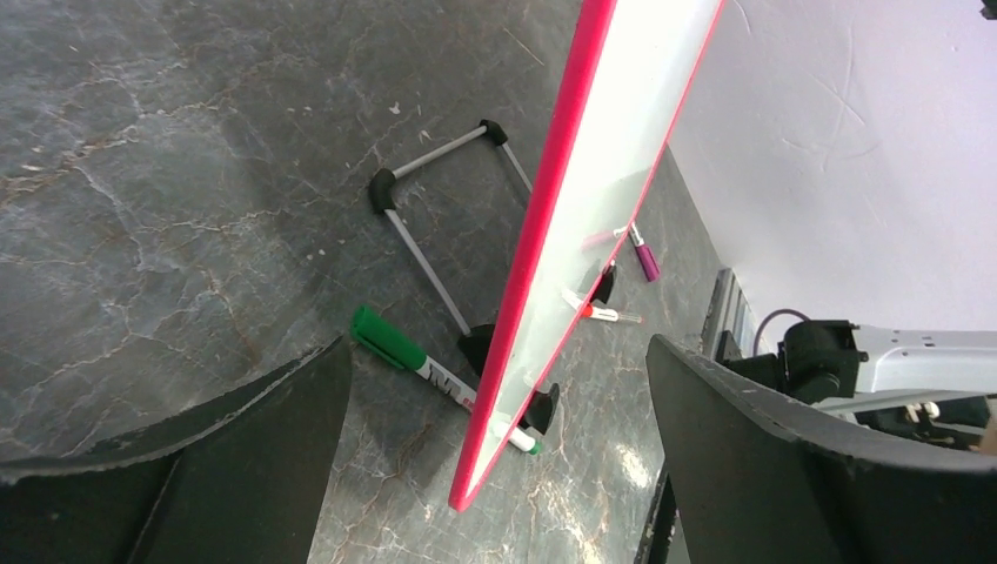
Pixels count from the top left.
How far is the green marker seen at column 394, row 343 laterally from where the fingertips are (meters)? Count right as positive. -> -0.052
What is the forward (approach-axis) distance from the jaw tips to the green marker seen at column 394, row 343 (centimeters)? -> 5.3
